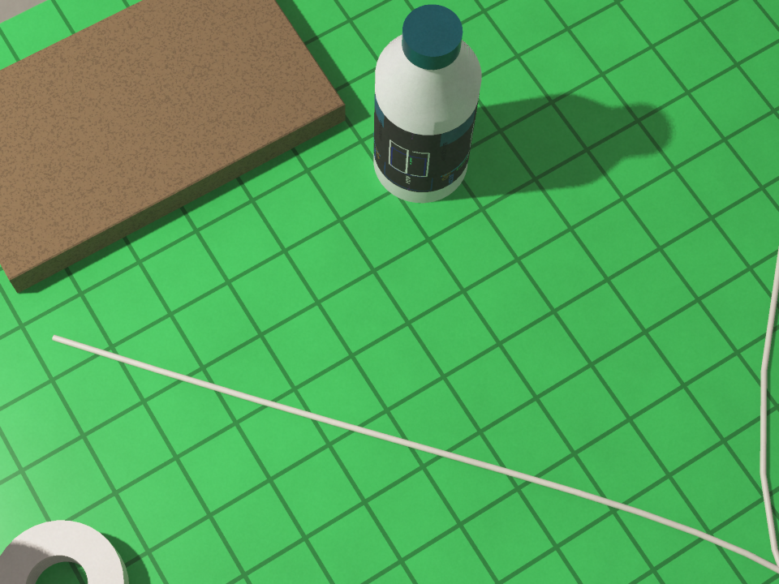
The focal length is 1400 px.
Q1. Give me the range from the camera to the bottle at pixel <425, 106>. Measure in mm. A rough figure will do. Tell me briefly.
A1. 720 mm, roughly.

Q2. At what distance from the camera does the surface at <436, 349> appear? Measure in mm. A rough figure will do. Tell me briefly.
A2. Looks like 789 mm.

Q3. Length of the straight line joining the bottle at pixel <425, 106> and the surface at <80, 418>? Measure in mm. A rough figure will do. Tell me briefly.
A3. roughly 255 mm

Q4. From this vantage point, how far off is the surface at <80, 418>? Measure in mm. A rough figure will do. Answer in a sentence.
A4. I'd say 770 mm.

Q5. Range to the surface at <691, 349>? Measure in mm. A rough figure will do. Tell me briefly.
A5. 792 mm or so.

